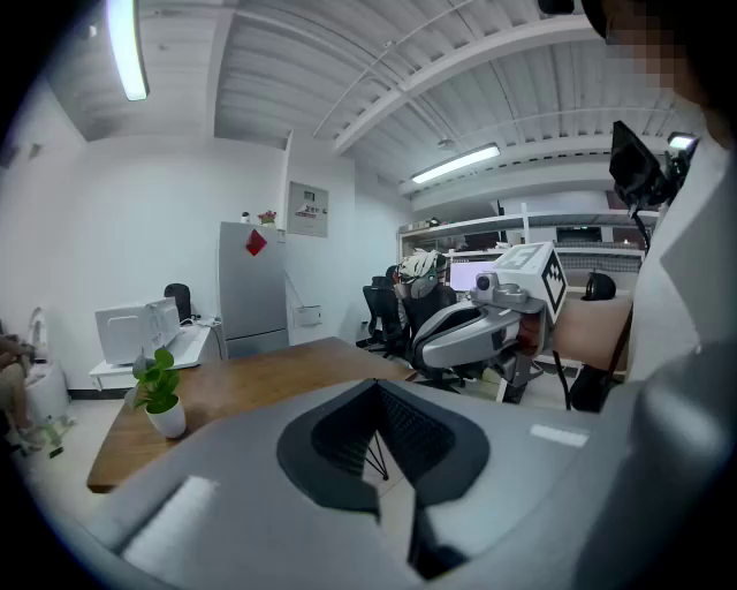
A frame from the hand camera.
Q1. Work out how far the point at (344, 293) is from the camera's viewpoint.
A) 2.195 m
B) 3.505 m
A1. A)

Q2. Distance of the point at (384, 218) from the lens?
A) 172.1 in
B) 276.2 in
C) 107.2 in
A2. C)

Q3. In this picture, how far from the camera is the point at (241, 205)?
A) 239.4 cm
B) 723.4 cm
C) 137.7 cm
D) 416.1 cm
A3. C)

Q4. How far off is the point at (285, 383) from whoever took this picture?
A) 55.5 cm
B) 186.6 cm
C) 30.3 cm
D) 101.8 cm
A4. A)

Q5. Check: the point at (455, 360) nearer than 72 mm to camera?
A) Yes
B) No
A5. B)

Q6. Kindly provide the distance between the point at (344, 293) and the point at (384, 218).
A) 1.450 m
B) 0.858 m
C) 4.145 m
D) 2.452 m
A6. A)

